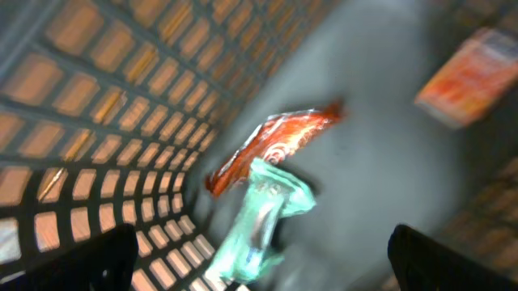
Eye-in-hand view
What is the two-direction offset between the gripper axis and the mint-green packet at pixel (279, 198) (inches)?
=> right by 0.7, down by 3.6
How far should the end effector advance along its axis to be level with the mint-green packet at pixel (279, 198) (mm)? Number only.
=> 142
